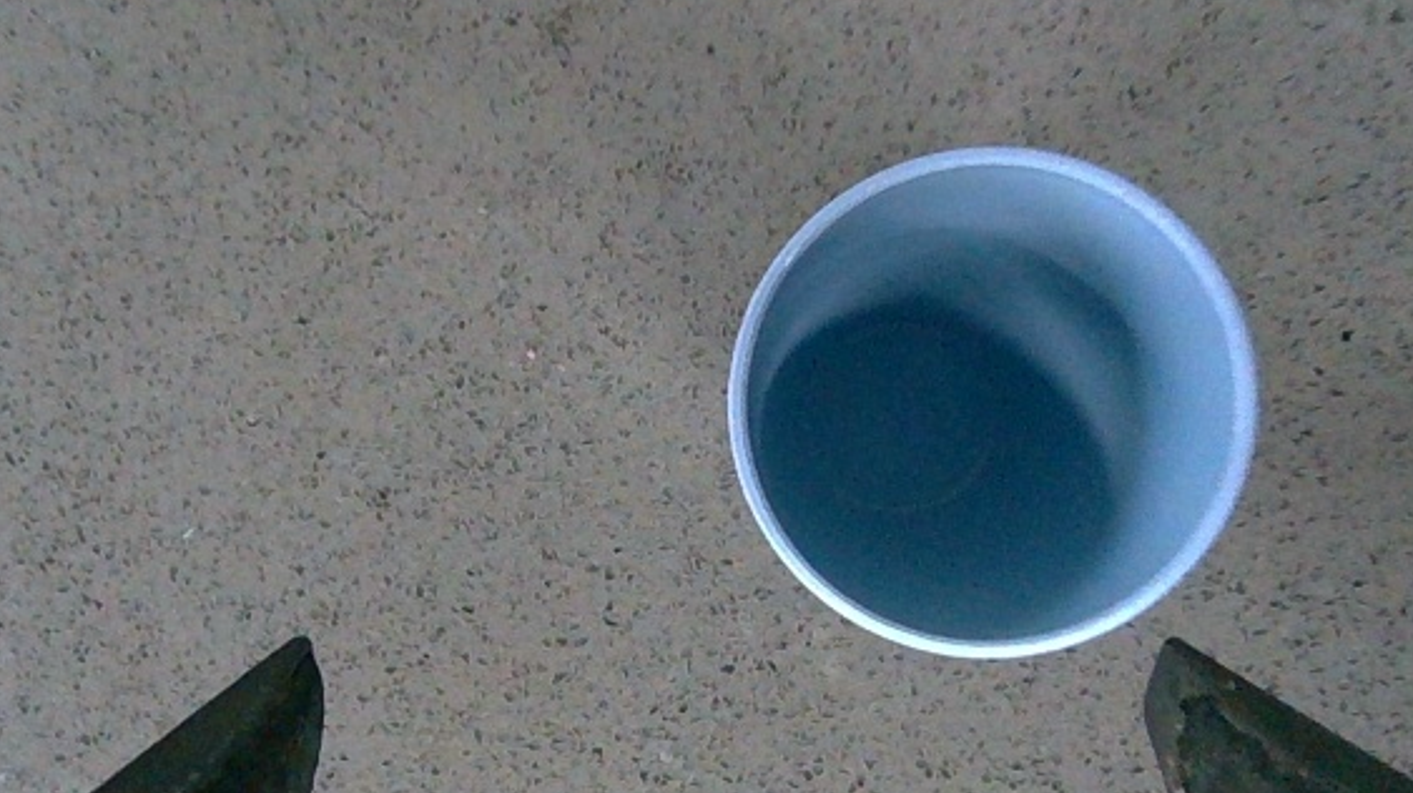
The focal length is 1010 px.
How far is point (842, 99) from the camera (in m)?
0.256
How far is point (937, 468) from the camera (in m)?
0.251
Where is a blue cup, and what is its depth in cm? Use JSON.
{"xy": [992, 387], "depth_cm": 24.8}
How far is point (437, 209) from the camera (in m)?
0.269
